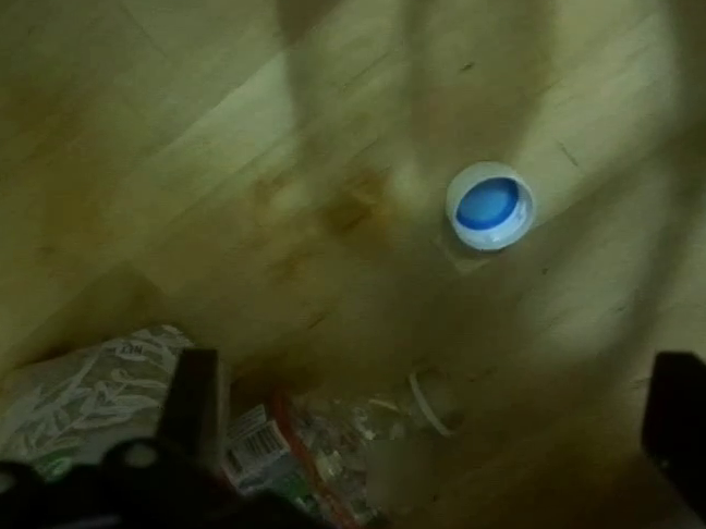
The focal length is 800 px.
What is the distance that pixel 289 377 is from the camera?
0.336 m

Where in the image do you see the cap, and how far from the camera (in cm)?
[490, 206], 30.8 cm

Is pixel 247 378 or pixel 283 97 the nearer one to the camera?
pixel 283 97

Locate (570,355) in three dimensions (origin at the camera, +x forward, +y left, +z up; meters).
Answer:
(0.353, -0.093, -0.039)

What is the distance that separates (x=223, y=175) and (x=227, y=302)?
5.4cm

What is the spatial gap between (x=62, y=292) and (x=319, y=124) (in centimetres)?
11.8

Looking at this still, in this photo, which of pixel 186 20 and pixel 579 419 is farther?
pixel 579 419

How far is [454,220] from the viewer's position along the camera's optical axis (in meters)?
0.303

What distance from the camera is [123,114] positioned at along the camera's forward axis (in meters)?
0.271

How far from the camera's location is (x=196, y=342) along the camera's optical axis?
32.1 cm

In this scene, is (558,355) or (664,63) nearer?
(664,63)

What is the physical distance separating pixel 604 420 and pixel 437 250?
0.413 feet

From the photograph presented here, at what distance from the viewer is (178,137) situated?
10.94 inches

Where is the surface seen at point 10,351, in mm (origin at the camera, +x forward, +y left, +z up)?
(309, 137, -35)

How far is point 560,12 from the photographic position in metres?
0.279

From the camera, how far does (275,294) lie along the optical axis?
0.315 meters

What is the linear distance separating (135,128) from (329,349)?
121 millimetres

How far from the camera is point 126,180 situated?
0.282 m
